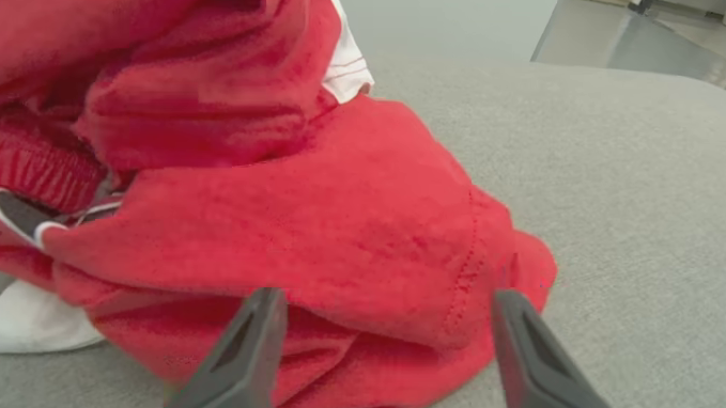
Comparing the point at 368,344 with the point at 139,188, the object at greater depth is the point at 368,344.
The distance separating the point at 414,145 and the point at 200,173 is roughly 7.9 cm.
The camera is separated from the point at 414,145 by 19.7 cm.
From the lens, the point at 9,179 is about 16.9 cm away.
